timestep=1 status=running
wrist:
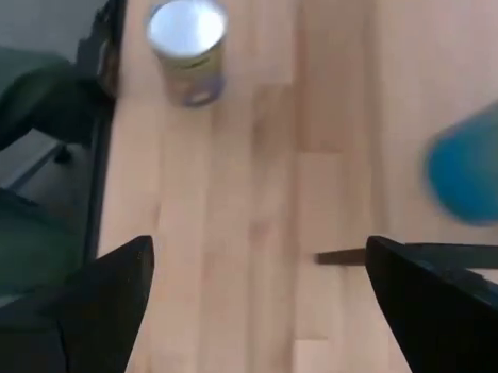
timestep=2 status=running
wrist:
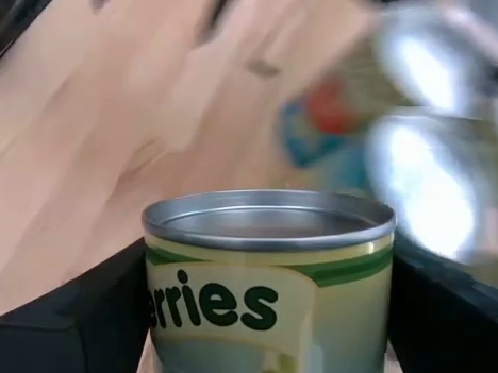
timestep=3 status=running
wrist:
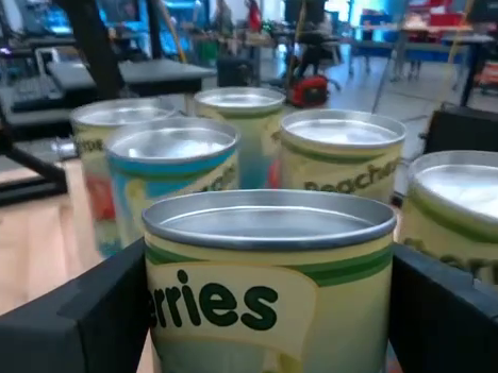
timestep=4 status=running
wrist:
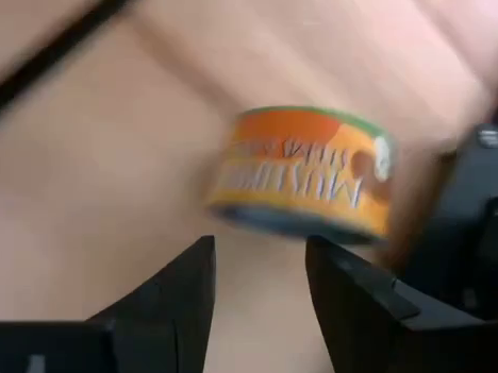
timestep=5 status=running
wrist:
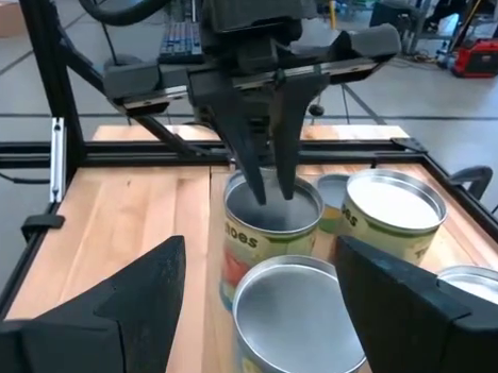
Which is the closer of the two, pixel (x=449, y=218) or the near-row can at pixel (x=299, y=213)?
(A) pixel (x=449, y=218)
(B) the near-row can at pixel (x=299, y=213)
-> B
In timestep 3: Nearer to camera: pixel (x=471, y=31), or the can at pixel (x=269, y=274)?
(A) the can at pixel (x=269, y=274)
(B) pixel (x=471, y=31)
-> A
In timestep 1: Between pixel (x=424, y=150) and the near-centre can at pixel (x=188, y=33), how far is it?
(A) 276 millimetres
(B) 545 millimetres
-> A
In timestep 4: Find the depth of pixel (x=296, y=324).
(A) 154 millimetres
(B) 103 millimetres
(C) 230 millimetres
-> A
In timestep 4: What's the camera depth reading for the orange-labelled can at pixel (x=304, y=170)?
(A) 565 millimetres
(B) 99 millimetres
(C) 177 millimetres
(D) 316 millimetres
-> B
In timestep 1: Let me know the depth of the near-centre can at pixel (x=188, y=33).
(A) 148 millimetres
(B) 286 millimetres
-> B
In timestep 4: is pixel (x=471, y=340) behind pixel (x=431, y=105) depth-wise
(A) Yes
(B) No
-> B
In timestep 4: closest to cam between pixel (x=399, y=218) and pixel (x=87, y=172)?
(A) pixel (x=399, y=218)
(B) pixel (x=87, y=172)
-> B
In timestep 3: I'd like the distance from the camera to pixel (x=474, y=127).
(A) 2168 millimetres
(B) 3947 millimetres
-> A
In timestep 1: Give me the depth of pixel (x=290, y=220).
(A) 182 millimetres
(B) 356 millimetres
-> B
